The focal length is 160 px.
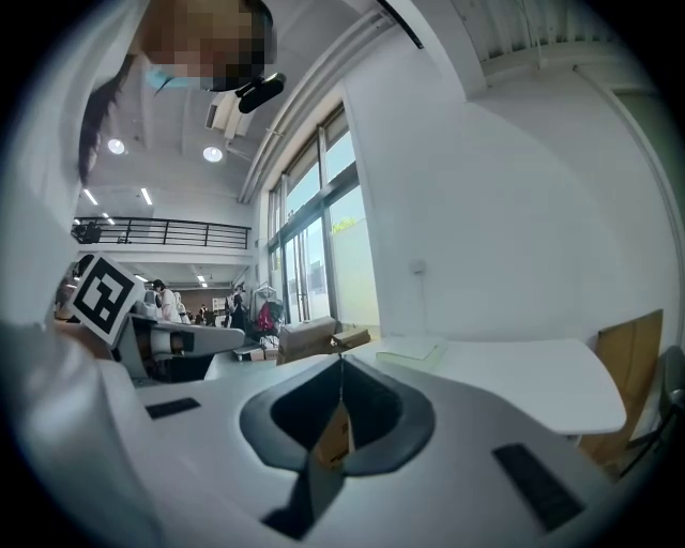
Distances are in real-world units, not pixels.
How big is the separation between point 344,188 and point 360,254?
1.018 m

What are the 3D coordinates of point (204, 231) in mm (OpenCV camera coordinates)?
(-4786, -1454, 4367)

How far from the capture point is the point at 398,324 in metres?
1.167

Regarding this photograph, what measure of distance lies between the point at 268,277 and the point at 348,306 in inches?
124.36

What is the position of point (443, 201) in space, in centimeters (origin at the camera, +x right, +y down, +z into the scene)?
(66.1, -48.7, 92.7)

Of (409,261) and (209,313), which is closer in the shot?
(409,261)

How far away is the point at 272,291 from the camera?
10.747 feet

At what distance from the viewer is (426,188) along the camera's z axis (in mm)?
1011

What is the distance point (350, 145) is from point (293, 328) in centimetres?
275.0

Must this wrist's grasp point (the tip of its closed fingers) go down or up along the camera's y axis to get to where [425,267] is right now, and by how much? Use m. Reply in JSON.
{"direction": "up", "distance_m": 0.103}

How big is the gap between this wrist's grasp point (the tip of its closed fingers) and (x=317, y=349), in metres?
1.282

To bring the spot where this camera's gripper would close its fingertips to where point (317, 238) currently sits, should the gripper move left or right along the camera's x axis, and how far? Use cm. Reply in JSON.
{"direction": "left", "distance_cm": 46.0}

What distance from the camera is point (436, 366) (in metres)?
0.589

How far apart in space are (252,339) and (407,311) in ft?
12.501

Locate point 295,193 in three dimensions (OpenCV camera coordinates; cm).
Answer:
(-119.5, -197.0, 357.0)

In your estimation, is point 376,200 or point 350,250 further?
point 350,250

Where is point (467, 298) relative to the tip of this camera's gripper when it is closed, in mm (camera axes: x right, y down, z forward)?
(740, 90, 720)

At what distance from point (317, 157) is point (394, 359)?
3.757 m

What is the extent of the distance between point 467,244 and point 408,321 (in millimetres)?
659

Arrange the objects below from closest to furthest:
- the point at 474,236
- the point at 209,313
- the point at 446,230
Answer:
1. the point at 474,236
2. the point at 446,230
3. the point at 209,313

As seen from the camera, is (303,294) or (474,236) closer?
(474,236)

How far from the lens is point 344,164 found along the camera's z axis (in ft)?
7.407

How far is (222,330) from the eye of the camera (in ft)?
0.493

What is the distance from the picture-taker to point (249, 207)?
18.002 ft

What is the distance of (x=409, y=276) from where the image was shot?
3.681 ft

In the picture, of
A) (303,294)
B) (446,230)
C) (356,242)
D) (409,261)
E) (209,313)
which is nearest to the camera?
(446,230)

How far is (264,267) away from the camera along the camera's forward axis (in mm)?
4324
